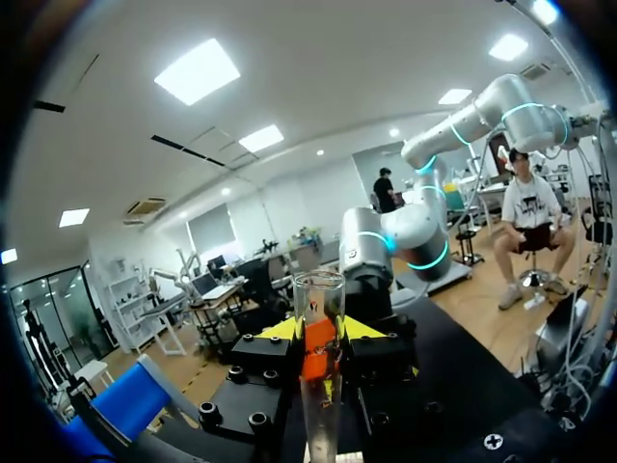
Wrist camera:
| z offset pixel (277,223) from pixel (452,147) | 4.7 m. |
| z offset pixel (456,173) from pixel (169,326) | 2.2 m. |
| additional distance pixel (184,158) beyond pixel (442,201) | 1.8 m. |
